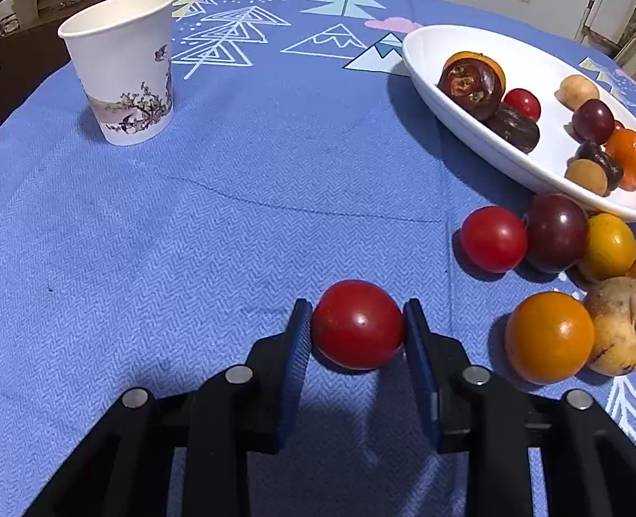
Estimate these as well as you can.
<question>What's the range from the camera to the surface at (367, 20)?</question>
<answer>32.4 centimeters.</answer>
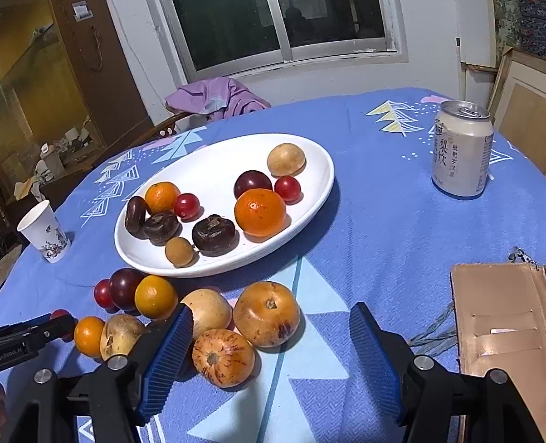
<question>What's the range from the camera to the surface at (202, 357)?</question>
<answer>15.6 centimeters.</answer>
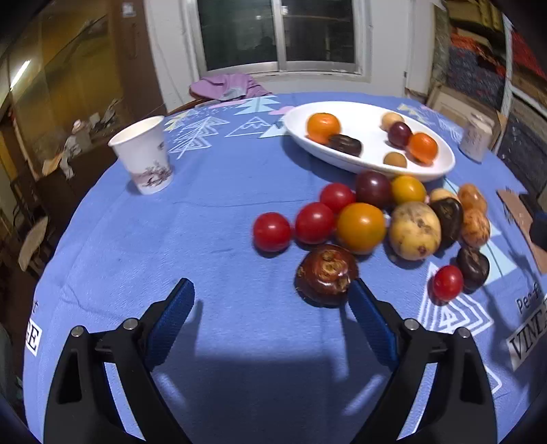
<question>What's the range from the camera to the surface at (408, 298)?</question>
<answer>12.2 centimeters.</answer>
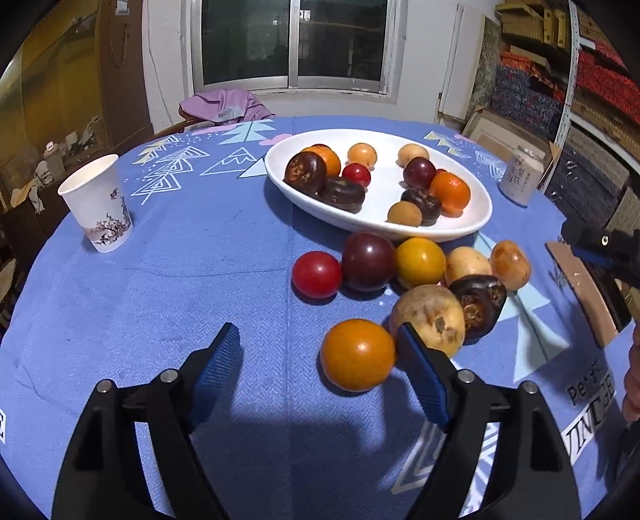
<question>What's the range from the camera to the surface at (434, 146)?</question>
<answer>41.3 centimeters.</answer>
